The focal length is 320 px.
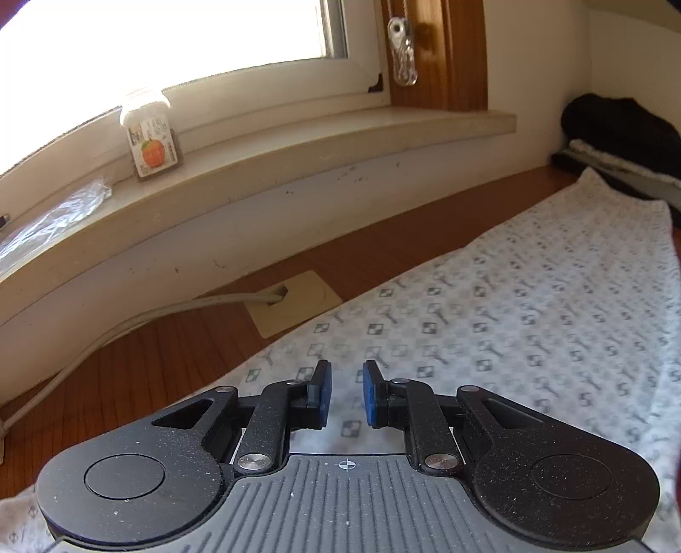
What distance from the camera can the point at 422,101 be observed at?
334mm

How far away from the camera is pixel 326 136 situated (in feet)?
0.731

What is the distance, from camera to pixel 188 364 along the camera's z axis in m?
0.201

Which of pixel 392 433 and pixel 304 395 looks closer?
pixel 304 395

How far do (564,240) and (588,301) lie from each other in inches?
3.86

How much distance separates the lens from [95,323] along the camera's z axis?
0.205 metres

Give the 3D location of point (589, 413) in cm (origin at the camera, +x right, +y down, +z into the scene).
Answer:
(13.7, 7.0, 13.1)

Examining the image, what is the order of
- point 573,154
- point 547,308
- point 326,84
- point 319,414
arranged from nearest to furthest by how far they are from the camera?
point 319,414 < point 547,308 < point 326,84 < point 573,154

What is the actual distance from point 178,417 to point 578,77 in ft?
2.855

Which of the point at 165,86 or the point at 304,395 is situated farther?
the point at 165,86

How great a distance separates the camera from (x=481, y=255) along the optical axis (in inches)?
9.85

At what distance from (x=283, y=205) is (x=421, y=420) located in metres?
0.233

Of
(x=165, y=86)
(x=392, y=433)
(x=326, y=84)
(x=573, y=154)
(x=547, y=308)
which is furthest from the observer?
(x=573, y=154)

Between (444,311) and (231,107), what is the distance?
28.7 centimetres

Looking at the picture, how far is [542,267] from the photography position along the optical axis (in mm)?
238

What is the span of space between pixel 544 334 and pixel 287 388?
0.175m

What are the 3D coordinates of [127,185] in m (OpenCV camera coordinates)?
(-0.180, -0.086, 0.203)

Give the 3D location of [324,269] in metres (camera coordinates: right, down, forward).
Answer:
(-0.020, -0.019, 0.277)

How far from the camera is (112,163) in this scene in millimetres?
228

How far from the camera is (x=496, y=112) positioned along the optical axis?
0.332m

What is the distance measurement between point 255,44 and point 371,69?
0.152 meters

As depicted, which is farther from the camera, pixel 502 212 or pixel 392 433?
pixel 502 212

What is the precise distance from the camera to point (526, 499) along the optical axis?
4.5 cm
